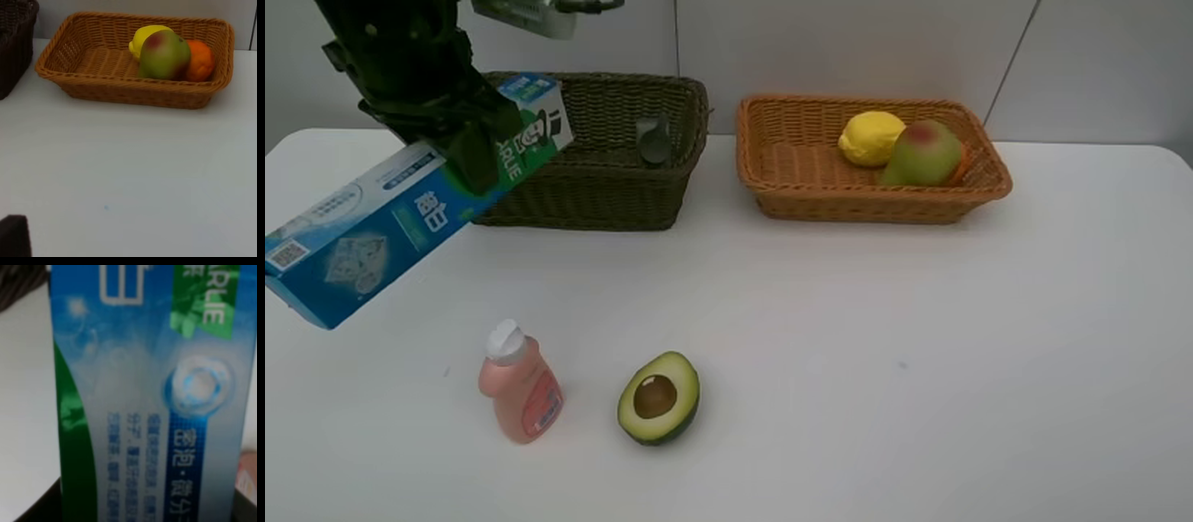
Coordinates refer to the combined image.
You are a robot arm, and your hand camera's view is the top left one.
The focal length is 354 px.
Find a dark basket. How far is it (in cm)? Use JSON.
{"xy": [3, 59], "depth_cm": 55.8}
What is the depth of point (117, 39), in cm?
67.3
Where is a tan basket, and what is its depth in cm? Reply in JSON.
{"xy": [91, 87], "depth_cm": 55.3}
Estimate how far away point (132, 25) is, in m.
0.651
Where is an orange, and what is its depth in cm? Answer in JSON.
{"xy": [201, 60], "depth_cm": 56.4}
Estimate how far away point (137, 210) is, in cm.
44.6
